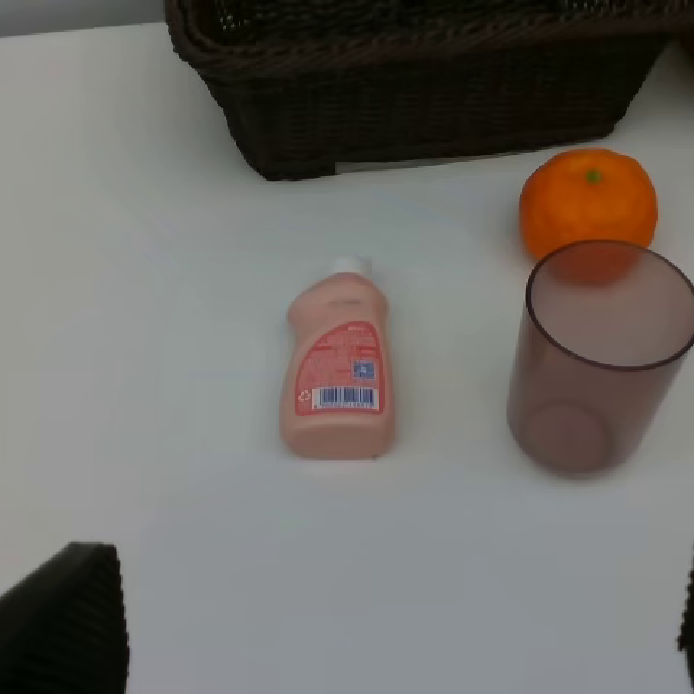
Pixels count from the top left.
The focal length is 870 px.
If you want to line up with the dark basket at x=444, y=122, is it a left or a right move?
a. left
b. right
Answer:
b
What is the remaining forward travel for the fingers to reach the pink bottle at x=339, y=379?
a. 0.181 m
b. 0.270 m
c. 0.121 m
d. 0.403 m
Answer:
b
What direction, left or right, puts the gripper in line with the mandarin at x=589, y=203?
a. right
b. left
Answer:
a
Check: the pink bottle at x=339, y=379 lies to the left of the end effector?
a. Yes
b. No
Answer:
a
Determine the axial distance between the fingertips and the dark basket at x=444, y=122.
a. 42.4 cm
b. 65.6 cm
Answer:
a
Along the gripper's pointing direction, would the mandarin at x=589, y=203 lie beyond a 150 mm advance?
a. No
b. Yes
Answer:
b
